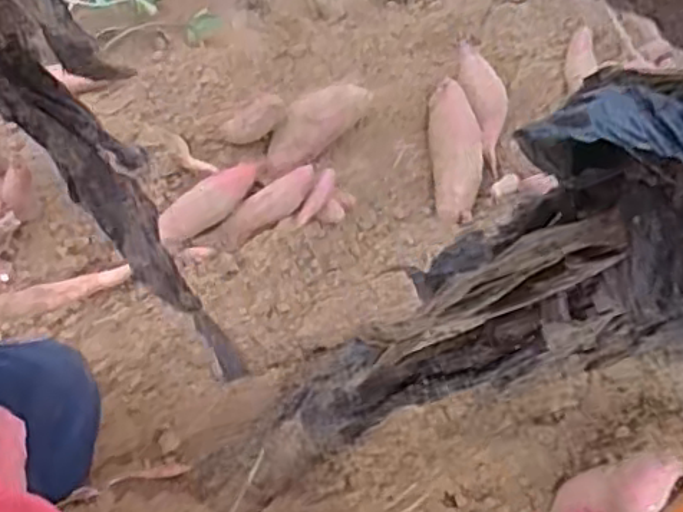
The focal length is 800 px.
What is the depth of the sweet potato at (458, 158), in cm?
139.5
